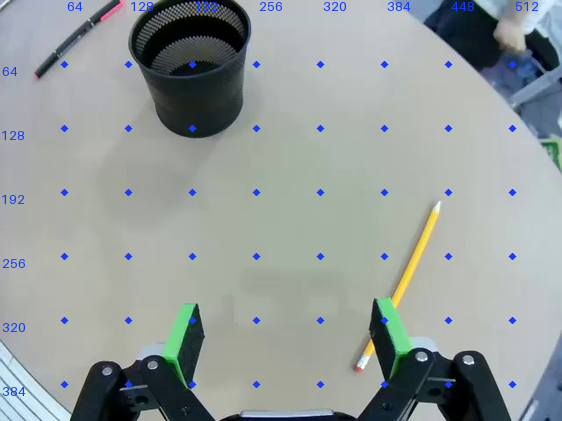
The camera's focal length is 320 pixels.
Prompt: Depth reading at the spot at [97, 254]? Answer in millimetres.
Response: 243 millimetres.

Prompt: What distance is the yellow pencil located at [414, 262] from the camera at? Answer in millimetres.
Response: 280 millimetres.

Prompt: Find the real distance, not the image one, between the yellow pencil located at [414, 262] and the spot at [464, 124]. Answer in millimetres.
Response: 183 millimetres.

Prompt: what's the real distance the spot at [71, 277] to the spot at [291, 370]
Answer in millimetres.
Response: 211 millimetres.

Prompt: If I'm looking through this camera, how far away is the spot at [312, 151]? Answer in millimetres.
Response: 286 millimetres.

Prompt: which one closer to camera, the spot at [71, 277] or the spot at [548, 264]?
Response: The spot at [71, 277].

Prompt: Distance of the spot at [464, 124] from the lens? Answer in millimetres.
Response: 322 millimetres.

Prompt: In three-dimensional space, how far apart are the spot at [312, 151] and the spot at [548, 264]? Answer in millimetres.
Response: 358 millimetres.

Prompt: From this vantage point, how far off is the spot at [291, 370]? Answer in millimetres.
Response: 256 millimetres.

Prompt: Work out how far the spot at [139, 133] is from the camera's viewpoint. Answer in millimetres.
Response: 263 millimetres.

